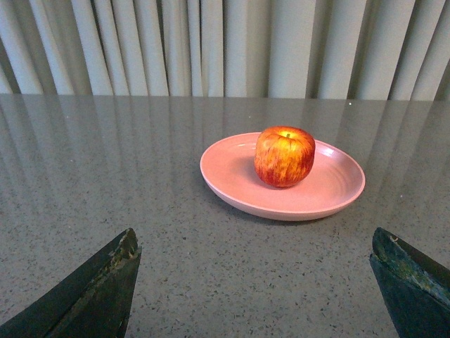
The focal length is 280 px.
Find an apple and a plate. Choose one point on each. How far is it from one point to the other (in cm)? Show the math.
Apple: pixel (285, 155), depth ~ 29.7 cm
Plate: pixel (330, 193), depth ~ 32.4 cm
Gap across the image ~ 7.3 cm
Depth gap = 32.4 - 29.7 = 2.7 cm
Straight-line distance = sqrt(gap across the image**2 + depth gap**2) = sqrt(7.3**2 + 2.7**2) = 7.8 cm
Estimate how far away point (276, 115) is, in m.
0.606
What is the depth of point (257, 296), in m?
0.210
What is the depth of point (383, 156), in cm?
43.2
